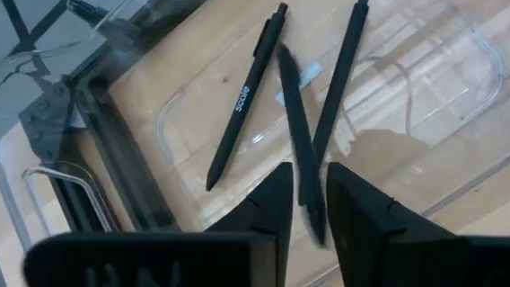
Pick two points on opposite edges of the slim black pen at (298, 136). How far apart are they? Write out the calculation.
True size: about 14.5 cm
Opposite edges: (280, 44), (319, 244)
Size in the image = sqrt((319 - 280)^2 + (244 - 44)^2) = 204 px
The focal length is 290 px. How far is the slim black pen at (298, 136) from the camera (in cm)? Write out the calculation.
Distance = focal length * true size / size in the image = 290 * 14.5 / 204 = 20.6 cm
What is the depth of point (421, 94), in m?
0.188
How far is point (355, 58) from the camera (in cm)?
20.2
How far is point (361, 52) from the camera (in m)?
0.201
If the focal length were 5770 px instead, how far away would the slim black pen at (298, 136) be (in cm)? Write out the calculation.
Distance = focal length * true size / size in the image = 5770 * 14.5 / 204 = 410.1 cm
